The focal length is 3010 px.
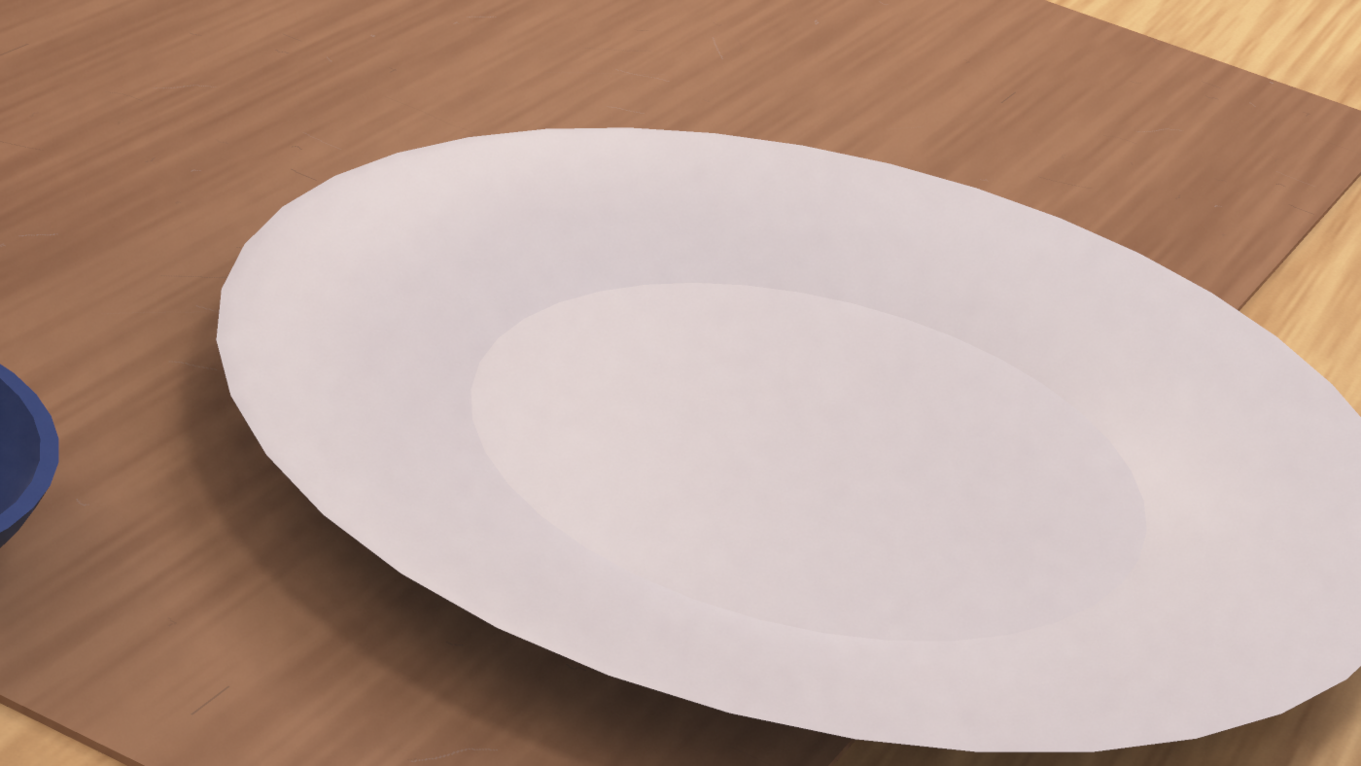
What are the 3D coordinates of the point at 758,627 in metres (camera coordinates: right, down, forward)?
(0.013, 0.041, 0.509)

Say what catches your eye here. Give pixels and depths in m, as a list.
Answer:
- plate [808,437]: 0.576 m

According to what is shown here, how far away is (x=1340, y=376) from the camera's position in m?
0.66

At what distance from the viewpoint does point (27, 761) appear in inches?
17.81

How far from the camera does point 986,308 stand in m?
0.63

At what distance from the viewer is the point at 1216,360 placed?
61.8 cm

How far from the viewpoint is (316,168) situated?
2.130ft

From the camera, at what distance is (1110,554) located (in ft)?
1.83

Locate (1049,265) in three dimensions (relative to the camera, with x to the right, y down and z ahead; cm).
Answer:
(7.9, -2.5, 64.4)

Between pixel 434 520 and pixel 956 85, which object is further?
pixel 956 85

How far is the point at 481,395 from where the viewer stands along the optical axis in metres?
0.57

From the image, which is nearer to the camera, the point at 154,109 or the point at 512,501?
the point at 512,501

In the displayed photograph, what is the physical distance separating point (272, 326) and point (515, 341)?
0.183ft

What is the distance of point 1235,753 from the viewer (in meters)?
0.52

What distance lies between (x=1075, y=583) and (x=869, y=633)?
49 millimetres

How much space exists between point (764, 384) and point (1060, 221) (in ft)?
0.33

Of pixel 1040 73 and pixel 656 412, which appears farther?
pixel 1040 73

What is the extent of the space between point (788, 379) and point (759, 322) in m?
0.02
